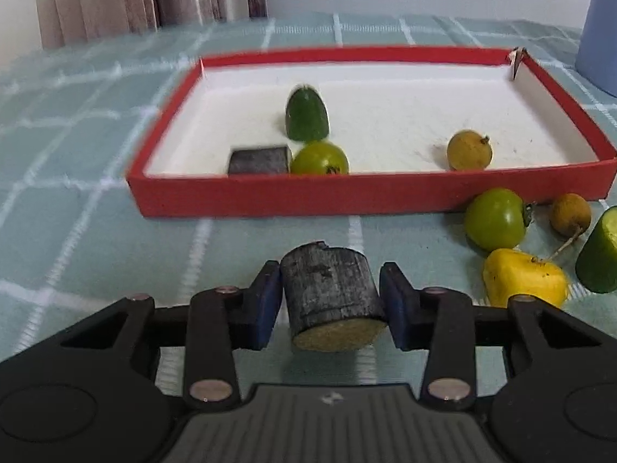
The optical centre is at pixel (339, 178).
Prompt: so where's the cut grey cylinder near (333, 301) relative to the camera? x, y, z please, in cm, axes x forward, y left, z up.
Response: (12.0, -0.1, -3.9)

